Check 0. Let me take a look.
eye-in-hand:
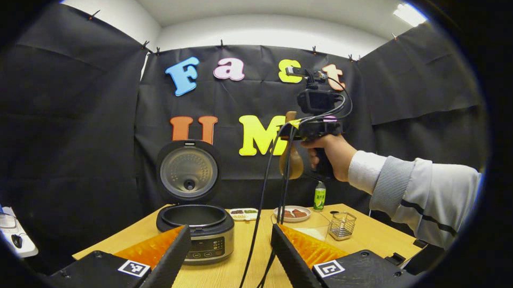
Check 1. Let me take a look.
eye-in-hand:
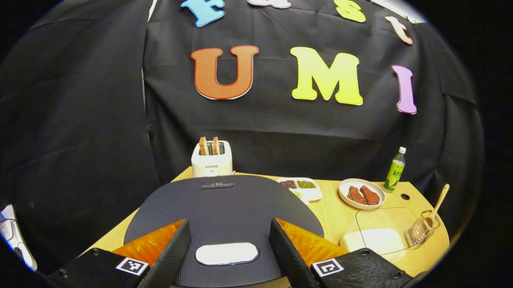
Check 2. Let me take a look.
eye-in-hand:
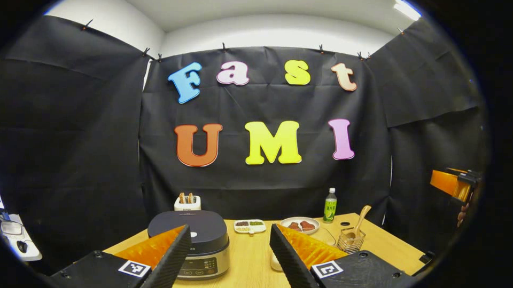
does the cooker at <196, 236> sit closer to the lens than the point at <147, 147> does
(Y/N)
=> Y
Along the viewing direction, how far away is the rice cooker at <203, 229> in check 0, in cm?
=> Approx. 35.3 cm
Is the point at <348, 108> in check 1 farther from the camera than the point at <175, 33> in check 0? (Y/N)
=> N
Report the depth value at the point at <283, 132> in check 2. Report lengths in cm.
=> Approx. 106.4 cm
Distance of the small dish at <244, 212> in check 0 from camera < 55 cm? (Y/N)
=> N
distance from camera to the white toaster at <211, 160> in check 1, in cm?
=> Approx. 45.7 cm
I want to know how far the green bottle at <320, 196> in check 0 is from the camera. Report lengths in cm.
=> Approx. 84.8 cm
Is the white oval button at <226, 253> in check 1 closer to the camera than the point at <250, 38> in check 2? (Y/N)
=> Y
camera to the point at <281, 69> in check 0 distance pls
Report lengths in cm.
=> Approx. 118.5 cm
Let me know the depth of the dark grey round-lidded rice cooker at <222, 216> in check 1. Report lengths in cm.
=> Approx. 16.9 cm
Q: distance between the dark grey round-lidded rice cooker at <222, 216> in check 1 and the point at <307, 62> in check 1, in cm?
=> Approx. 77.2 cm
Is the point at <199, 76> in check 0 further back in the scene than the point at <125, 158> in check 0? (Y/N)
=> Y
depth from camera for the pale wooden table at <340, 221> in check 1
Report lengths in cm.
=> Approx. 39.8 cm
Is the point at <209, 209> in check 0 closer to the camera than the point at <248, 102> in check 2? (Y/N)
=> Y
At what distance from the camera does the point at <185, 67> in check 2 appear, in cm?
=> Approx. 110.2 cm
